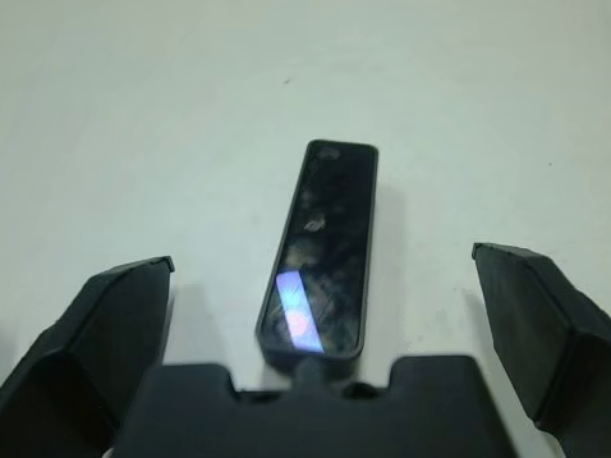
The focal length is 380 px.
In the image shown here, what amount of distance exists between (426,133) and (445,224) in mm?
53

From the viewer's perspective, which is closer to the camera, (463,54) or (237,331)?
(237,331)

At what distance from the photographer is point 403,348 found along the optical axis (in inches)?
3.74

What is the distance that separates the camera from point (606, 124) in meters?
0.17

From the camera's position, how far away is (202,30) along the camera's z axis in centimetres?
22.0

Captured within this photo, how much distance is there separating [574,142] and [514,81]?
0.05 metres

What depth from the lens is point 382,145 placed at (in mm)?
157

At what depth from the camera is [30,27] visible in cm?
21.7

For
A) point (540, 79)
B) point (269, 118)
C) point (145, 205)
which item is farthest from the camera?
point (540, 79)

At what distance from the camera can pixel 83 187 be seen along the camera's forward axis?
0.14m

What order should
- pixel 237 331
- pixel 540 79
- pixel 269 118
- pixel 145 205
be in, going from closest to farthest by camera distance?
pixel 237 331, pixel 145 205, pixel 269 118, pixel 540 79

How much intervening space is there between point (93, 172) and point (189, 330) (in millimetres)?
77

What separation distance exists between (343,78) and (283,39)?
0.159 ft

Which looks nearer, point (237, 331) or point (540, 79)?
point (237, 331)

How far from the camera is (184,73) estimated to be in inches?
7.46

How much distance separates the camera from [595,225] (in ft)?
0.42

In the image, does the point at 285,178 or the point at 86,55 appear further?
the point at 86,55

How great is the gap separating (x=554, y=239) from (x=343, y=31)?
6.47 inches

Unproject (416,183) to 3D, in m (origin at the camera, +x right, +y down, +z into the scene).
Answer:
(0.041, -0.017, 0.142)

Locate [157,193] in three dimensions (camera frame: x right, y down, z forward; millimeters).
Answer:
(-50, -12, 134)

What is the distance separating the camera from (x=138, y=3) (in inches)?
9.50

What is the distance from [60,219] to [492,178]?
0.496 ft

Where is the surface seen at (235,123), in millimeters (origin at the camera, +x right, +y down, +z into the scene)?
(-28, -43, 164)
